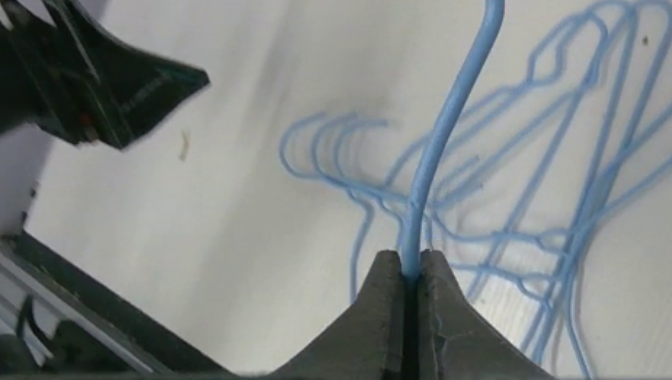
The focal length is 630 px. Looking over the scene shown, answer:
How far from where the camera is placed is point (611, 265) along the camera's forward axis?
40.0 cm

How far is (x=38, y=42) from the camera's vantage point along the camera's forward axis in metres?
0.386

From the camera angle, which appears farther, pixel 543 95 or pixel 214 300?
pixel 214 300

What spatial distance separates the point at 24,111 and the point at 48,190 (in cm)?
40.3

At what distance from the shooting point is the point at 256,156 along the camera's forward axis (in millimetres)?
597

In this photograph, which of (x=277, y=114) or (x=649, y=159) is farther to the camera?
(x=277, y=114)

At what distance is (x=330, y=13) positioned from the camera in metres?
0.577

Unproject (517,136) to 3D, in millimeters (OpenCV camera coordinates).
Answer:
(134, -40, 454)

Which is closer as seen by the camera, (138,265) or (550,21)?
(550,21)

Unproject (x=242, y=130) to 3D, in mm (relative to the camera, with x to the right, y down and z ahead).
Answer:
(-87, -57, 613)

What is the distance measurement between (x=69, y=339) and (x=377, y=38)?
448 mm

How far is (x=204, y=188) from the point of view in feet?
2.062

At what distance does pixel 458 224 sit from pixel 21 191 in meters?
0.629

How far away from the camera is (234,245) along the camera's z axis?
59.4 centimetres

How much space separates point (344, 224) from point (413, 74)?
137mm

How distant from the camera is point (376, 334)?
9.3 centimetres

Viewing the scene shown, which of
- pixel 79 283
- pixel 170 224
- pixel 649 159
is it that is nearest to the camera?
pixel 649 159

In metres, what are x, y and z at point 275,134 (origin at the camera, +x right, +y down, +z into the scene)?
(-0.053, -0.051, 0.589)

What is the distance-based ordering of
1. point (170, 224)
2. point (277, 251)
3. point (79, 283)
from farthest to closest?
point (79, 283), point (170, 224), point (277, 251)

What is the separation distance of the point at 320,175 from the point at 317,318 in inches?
4.75

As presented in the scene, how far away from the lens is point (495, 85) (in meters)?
0.471

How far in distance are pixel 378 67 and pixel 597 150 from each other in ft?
0.659

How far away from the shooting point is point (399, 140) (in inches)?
20.14
